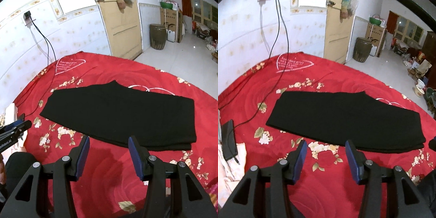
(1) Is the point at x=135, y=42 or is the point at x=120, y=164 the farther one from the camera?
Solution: The point at x=135, y=42
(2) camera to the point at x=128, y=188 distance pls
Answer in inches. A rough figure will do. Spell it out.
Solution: Eight inches
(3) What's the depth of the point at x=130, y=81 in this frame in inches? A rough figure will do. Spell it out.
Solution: Sixteen inches
